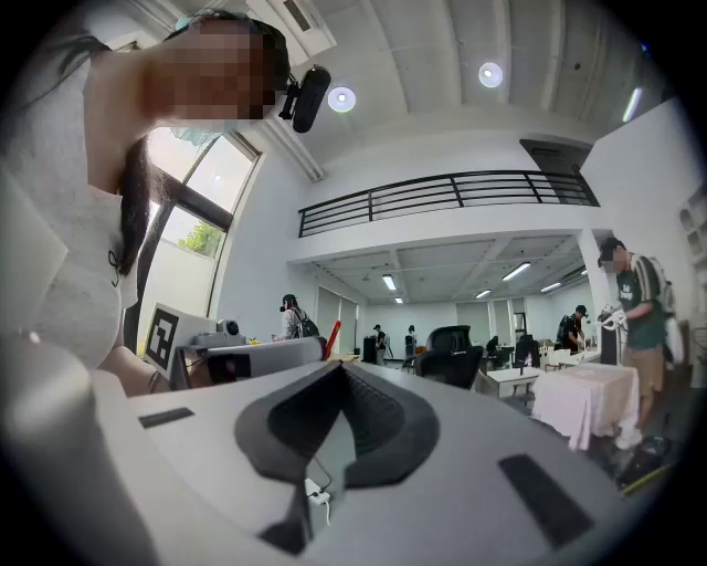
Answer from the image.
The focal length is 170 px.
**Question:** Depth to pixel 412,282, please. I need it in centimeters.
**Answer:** 409.1

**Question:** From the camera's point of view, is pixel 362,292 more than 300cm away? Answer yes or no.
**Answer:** Yes

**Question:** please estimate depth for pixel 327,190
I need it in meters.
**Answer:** 3.365

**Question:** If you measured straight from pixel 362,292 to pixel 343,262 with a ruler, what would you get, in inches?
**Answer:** 80.1

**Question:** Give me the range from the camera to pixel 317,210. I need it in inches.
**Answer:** 129.8

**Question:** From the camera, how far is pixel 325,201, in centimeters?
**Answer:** 327.6

